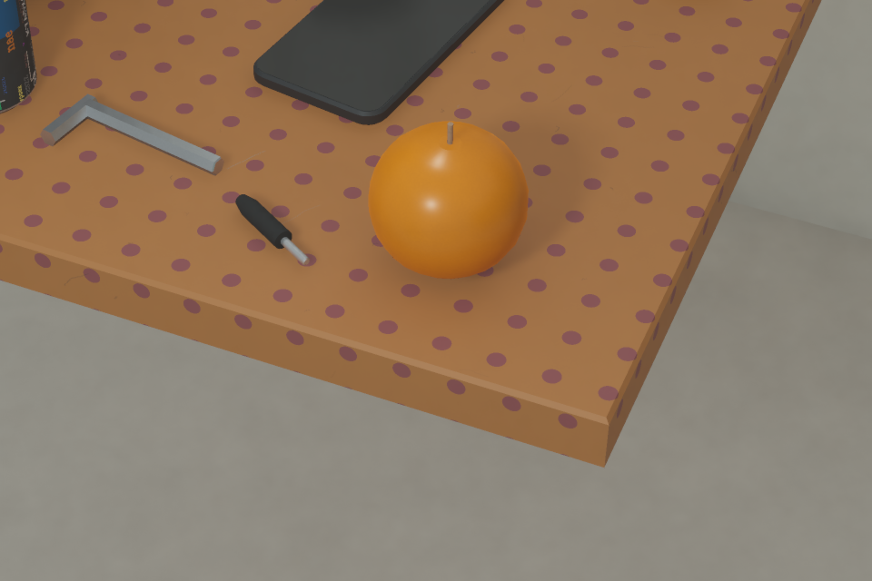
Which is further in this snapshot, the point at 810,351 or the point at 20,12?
the point at 810,351

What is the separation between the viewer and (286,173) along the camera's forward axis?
3.040 ft

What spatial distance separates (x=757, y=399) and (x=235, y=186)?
2.993 feet

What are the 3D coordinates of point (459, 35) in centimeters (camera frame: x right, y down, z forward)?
(1.2, -12.6, 99.5)

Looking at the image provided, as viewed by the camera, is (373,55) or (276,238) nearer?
(276,238)

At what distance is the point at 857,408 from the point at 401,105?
881 millimetres

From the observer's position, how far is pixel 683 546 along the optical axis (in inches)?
63.81

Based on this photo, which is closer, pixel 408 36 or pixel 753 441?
pixel 408 36

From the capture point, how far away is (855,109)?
5.929 feet

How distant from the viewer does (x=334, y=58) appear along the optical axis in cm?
97.8

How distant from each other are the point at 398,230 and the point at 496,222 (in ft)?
0.136

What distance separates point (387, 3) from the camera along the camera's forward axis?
3.320ft

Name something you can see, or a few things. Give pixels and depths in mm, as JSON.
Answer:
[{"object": "plug", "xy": [269, 226], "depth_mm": 887}]

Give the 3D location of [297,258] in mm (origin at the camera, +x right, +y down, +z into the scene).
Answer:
(-61, -14, 877)

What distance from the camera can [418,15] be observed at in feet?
3.295

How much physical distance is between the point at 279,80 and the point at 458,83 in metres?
0.087

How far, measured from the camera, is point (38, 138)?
94.2 cm

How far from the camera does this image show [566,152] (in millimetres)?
941
